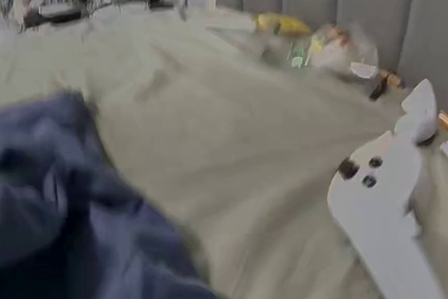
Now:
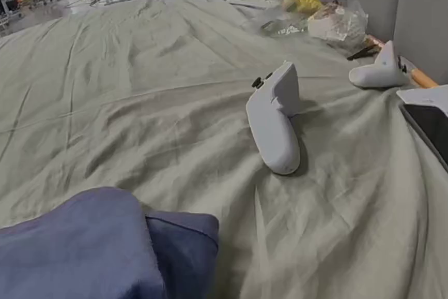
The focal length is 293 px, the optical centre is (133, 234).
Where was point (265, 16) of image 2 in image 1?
[255, 42]
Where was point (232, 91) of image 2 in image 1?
[294, 177]
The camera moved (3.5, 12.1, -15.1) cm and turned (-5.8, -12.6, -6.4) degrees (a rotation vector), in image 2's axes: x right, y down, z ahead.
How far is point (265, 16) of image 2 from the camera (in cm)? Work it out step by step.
Match in image 1: (255, 42)
Lens distortion: too large to triangulate
Estimated depth ≈ 45.5 cm
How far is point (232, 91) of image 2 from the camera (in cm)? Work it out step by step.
Match in image 1: (294, 177)
Lens distortion: too large to triangulate
Estimated depth ≈ 29.4 cm
